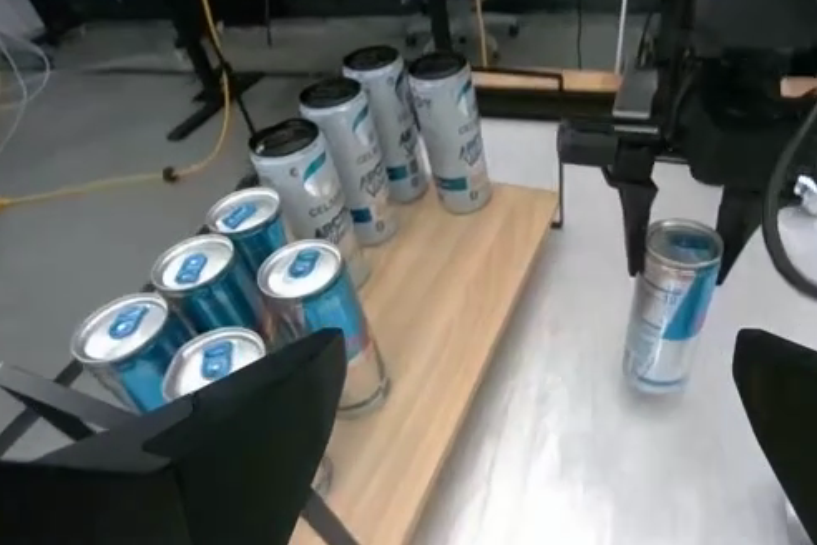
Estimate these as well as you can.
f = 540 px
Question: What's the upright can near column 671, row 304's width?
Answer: approximately 1.9in

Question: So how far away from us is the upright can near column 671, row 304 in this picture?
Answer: approximately 14.3in

